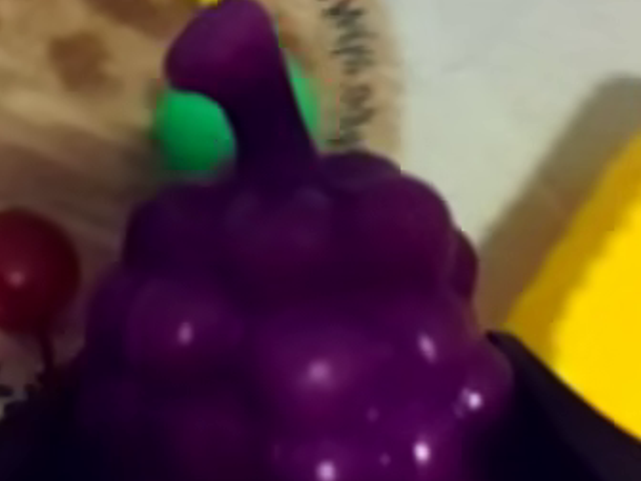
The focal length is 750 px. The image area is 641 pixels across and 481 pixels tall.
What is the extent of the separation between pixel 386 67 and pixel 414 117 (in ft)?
0.089

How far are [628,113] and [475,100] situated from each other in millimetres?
99

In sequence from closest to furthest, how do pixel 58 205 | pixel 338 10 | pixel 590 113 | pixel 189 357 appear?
pixel 189 357 < pixel 58 205 < pixel 338 10 < pixel 590 113

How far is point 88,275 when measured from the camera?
0.300 metres

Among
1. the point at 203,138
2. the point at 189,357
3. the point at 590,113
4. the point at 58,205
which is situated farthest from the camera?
the point at 590,113

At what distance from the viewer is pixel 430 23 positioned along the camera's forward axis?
360mm

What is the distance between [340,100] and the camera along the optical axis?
325 millimetres

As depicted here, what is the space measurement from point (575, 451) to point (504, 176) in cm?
28.3

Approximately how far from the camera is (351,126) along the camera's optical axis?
329 mm

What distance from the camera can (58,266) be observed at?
0.263 m

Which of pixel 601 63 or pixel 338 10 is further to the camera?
pixel 601 63

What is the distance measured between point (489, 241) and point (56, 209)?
0.644 ft

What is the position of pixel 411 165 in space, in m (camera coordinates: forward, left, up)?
(0.339, -0.042, 0.035)

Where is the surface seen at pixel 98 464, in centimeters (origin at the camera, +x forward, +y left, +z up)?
(10.3, 3.3, -3.4)

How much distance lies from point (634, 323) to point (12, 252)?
0.968 ft

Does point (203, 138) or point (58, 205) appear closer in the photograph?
point (203, 138)

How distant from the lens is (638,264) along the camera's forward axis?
1.189ft

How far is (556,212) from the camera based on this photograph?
1.178 ft

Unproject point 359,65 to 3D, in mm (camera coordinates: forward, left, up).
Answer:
(337, -18, 81)

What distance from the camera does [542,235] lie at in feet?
1.161

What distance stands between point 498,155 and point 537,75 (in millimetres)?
55

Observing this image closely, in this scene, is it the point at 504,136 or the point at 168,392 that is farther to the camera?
the point at 504,136

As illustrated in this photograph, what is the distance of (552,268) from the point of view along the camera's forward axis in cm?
30.2
